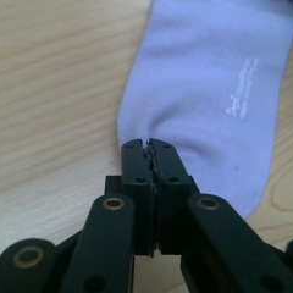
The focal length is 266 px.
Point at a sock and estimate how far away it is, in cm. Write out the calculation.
Position in the image: (215, 73)
Opposite edges: (129, 81), (276, 110)
Size in pixels = √((276 − 129)² + (110 − 81)²) = 150 px
True size ≈ 7.7 cm
Depth = focal length × true size ÷ size in pixels = 266 × 7.7 ÷ 150 = 13.7 cm
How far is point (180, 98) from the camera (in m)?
0.125
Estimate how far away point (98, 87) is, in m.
0.144
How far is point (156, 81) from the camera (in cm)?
13.2
